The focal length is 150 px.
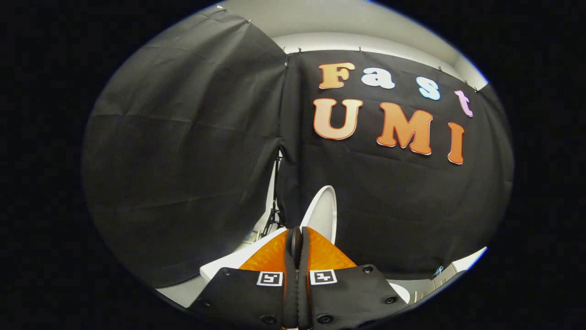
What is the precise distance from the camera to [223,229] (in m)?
0.884

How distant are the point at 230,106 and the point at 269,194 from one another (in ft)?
3.123

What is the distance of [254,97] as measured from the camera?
793 millimetres

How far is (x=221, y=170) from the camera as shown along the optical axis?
0.779 meters

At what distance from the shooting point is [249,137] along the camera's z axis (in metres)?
0.885

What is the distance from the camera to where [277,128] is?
108.7 centimetres

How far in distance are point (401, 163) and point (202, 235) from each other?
138.6 centimetres

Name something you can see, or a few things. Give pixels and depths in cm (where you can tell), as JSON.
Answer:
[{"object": "white toilet lid", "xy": [323, 211]}, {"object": "dark stand", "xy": [275, 202], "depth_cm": 140.1}]

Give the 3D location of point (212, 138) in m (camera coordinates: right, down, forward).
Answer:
(-0.444, -0.174, 0.664)

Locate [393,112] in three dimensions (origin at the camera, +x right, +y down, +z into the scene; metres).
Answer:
(0.616, -0.410, 0.734)

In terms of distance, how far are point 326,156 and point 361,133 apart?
29.8 centimetres

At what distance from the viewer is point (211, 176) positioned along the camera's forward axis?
72.9 cm

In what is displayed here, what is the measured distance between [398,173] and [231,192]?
1.074m

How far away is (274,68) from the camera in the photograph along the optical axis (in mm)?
815

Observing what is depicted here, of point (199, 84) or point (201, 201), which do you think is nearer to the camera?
point (199, 84)

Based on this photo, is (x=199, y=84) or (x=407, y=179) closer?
(x=199, y=84)

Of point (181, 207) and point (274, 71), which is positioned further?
point (274, 71)

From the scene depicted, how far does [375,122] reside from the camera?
0.805 meters
